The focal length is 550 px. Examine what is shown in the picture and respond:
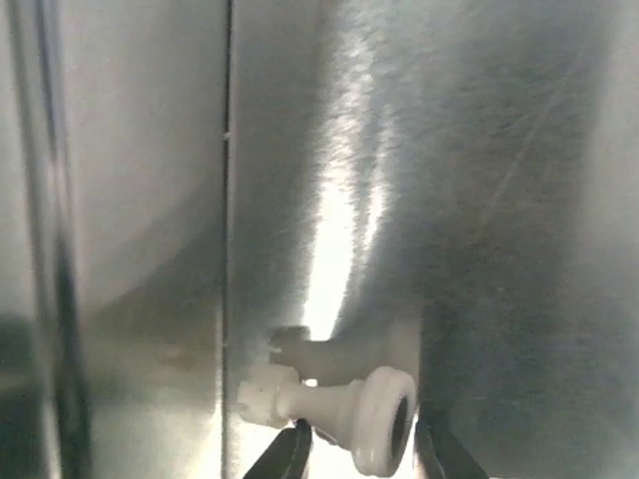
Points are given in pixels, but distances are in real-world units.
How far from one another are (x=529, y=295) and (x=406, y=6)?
0.048 meters

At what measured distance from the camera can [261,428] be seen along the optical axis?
0.103 metres

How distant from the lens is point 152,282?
0.075 metres

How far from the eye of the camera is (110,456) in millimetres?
70

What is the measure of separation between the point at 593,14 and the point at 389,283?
0.162 ft

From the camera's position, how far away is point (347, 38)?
0.084m

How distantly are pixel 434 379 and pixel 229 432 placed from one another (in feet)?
0.137

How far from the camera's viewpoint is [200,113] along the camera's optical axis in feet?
0.277

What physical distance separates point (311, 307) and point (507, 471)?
0.045 meters

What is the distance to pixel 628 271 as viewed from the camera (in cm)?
7.9

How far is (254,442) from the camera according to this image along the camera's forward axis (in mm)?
105

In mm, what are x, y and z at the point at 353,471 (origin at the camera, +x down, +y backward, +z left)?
(44, -102, -7)

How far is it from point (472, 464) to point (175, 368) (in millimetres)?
46

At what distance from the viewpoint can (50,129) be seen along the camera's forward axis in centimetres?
5.5

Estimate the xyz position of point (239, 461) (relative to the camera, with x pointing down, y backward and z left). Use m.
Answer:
(0.044, -0.107, 0.016)

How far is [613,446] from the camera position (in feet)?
0.279

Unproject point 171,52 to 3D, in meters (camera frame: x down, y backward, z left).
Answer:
(-0.025, -0.075, 0.020)

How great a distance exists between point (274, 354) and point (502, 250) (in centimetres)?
4.5
